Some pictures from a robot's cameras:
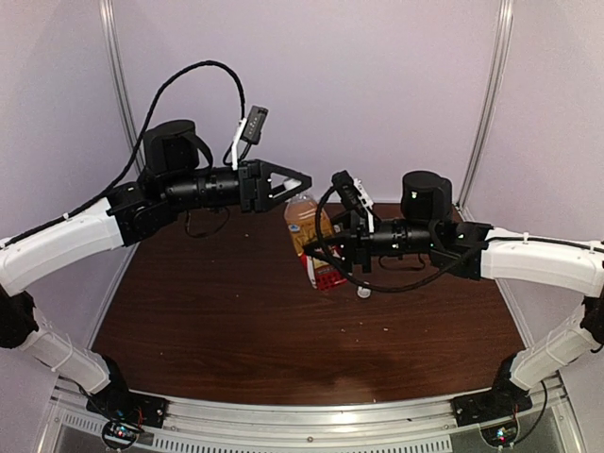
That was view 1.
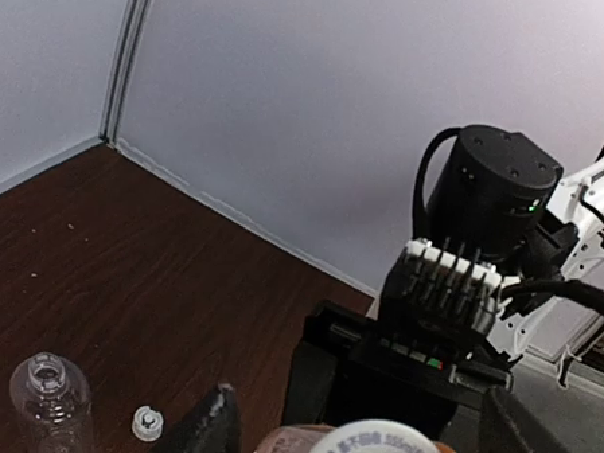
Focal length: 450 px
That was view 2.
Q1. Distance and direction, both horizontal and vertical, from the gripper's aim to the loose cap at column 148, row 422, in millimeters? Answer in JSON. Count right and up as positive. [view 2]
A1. {"right_mm": -217, "up_mm": -306}

